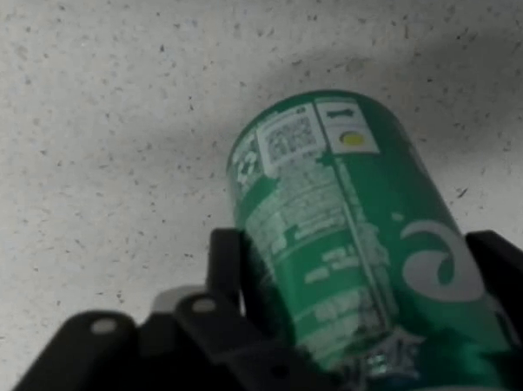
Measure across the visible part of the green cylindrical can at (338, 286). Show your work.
True size ≈ 4.8 cm
Edge pixels: (270, 323), (455, 224)
Apparent size = √((455 - 270)² + (323 - 224)²) = 210 px
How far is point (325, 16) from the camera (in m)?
0.250
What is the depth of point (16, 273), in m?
0.306
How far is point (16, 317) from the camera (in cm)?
32.3
